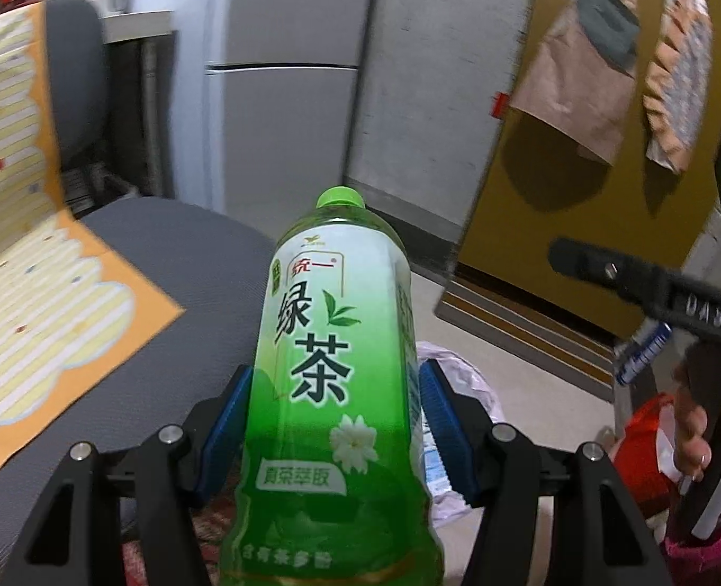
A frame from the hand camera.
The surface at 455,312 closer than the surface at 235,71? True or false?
False
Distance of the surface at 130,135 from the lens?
52.3 centimetres
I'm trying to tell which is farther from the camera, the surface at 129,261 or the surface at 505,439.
The surface at 129,261
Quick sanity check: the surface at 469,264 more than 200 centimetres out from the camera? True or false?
False
